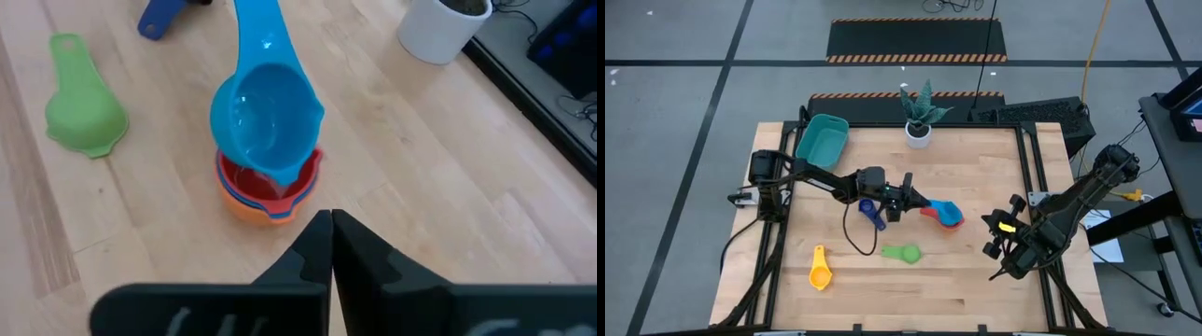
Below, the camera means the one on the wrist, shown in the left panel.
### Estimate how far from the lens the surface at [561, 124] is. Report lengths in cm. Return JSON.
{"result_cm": 39.7}

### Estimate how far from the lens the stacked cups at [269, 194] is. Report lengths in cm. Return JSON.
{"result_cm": 22.6}

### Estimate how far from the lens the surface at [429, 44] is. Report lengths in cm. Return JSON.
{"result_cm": 39.9}

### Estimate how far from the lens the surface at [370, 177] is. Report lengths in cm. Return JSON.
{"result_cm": 31.4}

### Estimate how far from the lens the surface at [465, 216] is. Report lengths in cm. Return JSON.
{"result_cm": 31.8}

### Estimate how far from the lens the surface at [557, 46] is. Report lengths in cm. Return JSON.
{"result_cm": 199.5}

